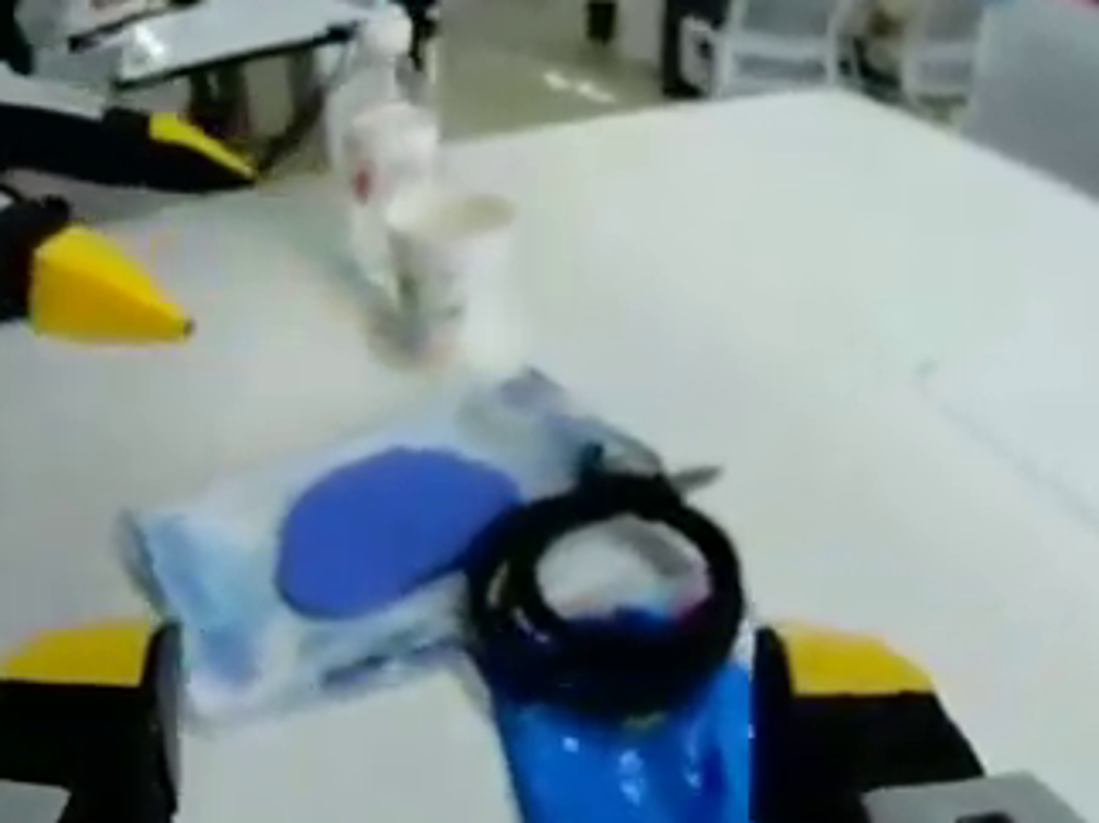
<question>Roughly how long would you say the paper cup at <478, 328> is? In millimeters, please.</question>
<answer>98</answer>
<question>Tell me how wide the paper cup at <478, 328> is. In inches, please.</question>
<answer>2.5</answer>
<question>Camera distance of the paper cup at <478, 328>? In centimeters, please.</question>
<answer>40.2</answer>
